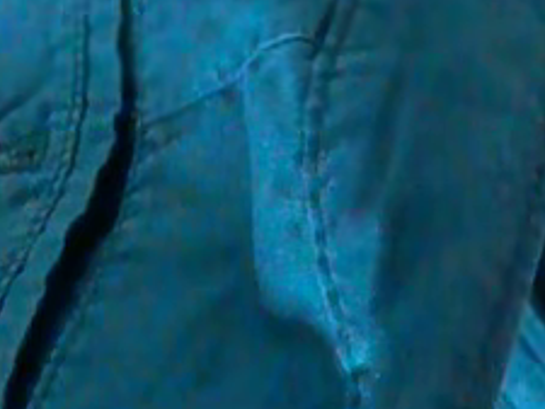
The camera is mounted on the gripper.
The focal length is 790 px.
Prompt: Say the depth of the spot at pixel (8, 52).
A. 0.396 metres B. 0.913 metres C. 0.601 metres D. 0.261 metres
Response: D.

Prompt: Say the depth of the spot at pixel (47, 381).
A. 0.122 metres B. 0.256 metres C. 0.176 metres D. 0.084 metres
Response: B.

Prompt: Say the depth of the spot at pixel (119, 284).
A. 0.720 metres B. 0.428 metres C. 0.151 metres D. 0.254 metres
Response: D.

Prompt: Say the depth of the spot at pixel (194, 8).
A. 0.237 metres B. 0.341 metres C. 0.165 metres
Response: A.

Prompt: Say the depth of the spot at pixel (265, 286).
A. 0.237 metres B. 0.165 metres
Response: A.

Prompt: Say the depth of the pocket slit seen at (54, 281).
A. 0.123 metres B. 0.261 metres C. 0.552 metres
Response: B.

